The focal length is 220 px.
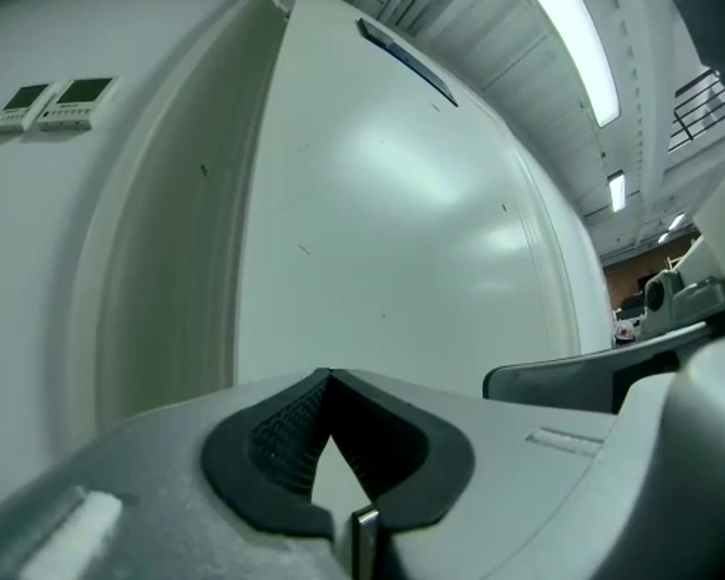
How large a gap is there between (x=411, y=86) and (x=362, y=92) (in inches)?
6.55

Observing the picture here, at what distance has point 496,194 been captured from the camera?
0.381 metres

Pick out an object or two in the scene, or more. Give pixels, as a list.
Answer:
- handle (406, 61)

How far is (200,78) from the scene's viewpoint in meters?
0.140

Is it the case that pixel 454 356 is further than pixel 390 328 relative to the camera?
Yes

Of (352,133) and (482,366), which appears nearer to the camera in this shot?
(352,133)

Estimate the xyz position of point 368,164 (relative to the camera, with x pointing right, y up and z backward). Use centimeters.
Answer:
(0.8, 11.1, -18.0)

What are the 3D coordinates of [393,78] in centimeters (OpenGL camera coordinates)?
(6.3, 32.3, -26.1)

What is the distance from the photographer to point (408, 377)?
0.567 ft

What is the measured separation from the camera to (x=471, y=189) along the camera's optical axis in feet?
1.006

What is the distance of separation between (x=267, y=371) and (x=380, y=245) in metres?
0.117

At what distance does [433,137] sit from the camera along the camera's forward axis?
0.898ft

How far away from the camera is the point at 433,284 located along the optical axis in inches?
7.97

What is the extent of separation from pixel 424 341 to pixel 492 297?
150 mm

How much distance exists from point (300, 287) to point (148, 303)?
108 mm

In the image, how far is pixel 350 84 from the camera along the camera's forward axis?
194 mm

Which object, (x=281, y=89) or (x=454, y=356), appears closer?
(x=281, y=89)

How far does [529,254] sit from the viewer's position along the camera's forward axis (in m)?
0.430
